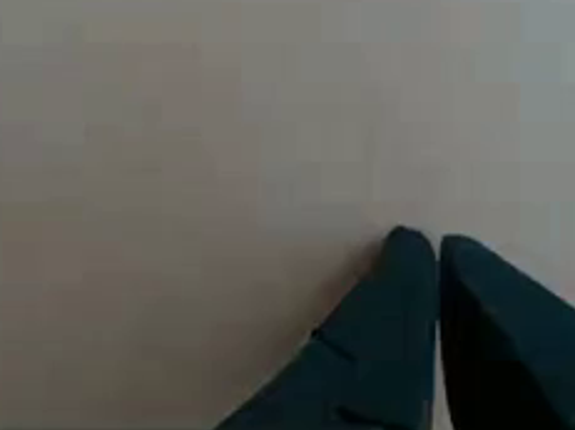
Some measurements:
Q1. Next, the distance between the spot at (382, 354) and the spot at (277, 304).
[1] 8.1cm [2] 5.3cm [3] 3.4cm
A1. [3]

Q2. Tell me the distance from the camera to the spot at (342, 160).
[1] 5.3cm [2] 10.7cm
A2. [2]

Q3. Camera-to-spot at (277, 304) range?
[1] 10.3cm [2] 5.7cm
A3. [1]

Q4. How far from the camera would you say the spot at (382, 354) is?
[1] 15.0cm [2] 69.2cm [3] 7.0cm [4] 32.3cm
A4. [3]

Q5. What is the depth value of the spot at (299, 406)?
[1] 4.0cm [2] 6.2cm
A5. [2]

Q6. Range to the spot at (140, 31)?
[1] 9.7cm [2] 19.9cm [3] 41.1cm [4] 4.7cm
A6. [1]

Q7. How much distance separates the camera from the spot at (195, 309)?
[1] 20.4cm [2] 9.9cm
A7. [2]

Q8. 4cm — is the spot at (424, 259) closer than that to the camera?
[1] No [2] Yes
A8. [1]

